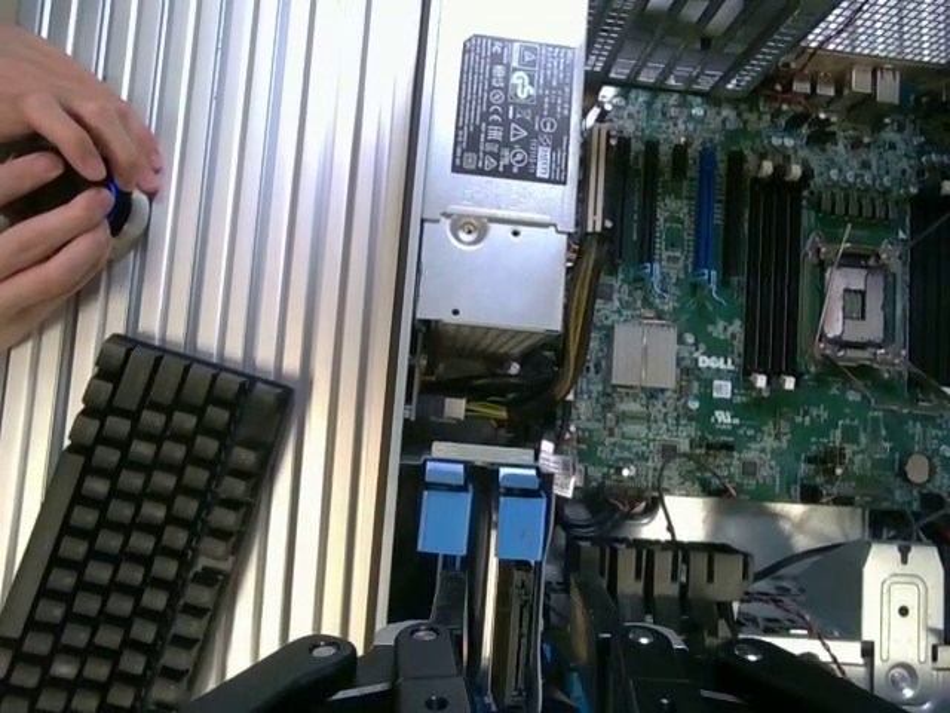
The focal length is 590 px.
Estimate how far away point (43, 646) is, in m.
0.344
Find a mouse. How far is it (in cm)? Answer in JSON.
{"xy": [122, 210], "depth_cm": 37.8}
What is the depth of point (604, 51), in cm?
37.7
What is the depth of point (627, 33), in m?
0.358
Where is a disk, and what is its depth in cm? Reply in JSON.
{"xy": [520, 535], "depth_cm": 24.8}
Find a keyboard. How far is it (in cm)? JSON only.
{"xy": [134, 520], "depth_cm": 35.7}
